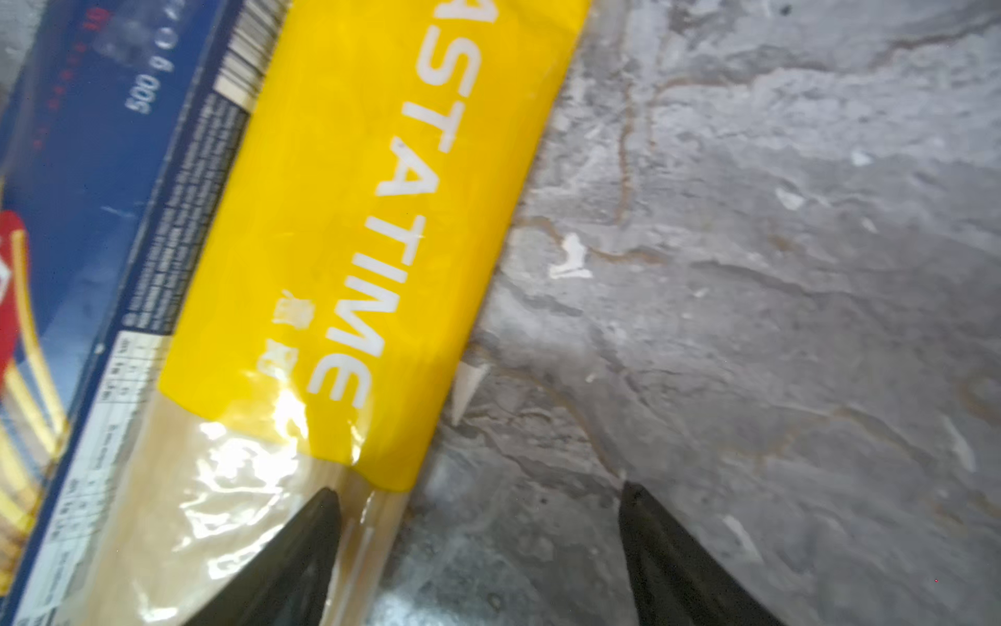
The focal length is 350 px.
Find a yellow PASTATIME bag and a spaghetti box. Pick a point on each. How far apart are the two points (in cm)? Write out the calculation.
Yellow PASTATIME bag: at (383, 161), depth ≈ 9.2 cm
Spaghetti box: at (126, 113), depth ≈ 9.3 cm
Gap in the image plane ≈ 7.0 cm
Depth gap = 9.3 - 9.2 = 0.1 cm
Total distance = √(gap in the image plane² + depth gap²) = √(7.0² + 0.1²) = 7.0 cm
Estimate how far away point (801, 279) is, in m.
0.094
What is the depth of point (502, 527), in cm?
10.4
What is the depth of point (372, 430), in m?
0.092
